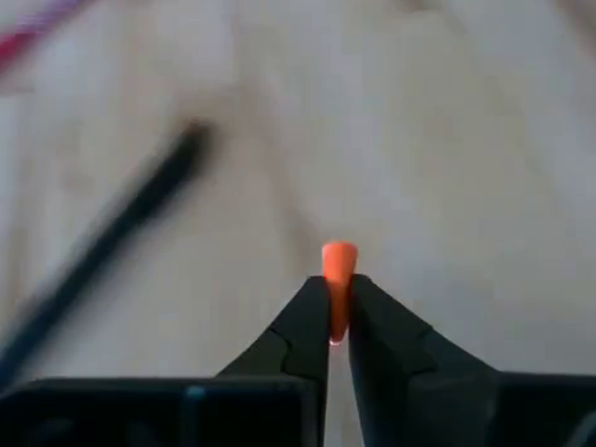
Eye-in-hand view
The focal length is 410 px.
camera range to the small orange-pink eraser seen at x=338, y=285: 9.9 cm
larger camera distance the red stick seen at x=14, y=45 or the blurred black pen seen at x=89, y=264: the red stick
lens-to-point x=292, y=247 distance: 13.7 cm
